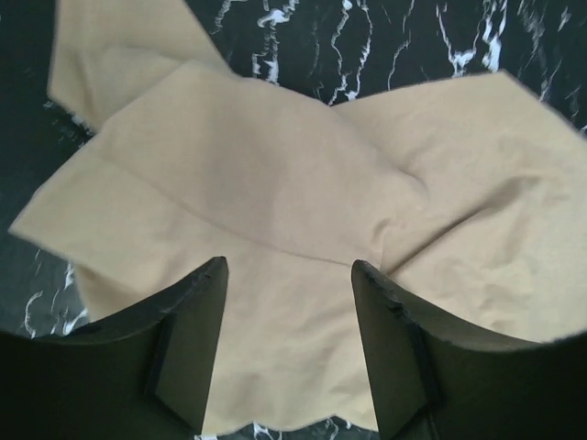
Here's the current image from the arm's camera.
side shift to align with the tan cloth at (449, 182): Right: 0.14 meters.
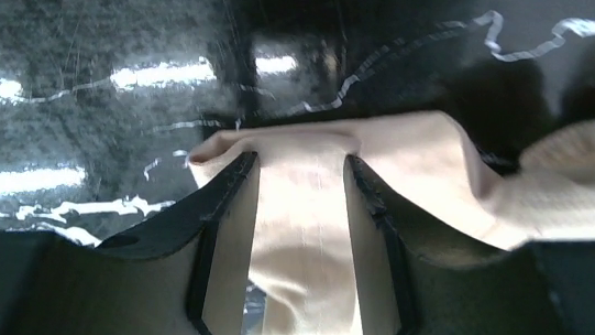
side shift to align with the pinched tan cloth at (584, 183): Right: 0.08 meters.
